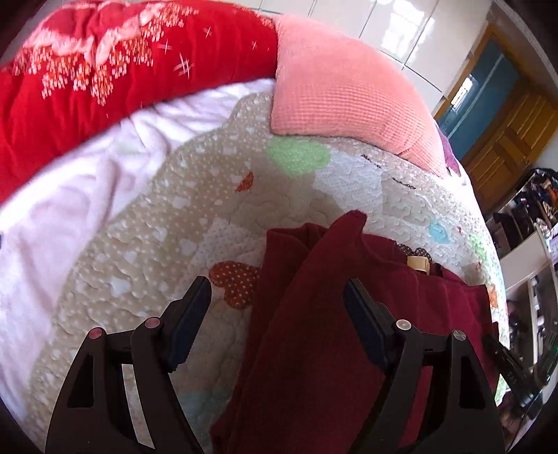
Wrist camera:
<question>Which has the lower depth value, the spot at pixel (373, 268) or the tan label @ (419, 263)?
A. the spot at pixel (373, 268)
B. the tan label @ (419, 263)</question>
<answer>A</answer>
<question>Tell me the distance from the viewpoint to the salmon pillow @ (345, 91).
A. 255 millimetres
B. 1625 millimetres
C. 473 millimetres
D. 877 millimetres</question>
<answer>A</answer>
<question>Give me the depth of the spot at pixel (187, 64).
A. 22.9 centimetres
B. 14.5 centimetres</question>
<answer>A</answer>
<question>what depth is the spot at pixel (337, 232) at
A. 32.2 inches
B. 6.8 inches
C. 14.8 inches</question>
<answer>B</answer>
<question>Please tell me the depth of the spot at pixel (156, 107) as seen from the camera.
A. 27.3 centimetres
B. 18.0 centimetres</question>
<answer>A</answer>
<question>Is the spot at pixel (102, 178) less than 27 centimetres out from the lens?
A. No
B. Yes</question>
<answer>B</answer>
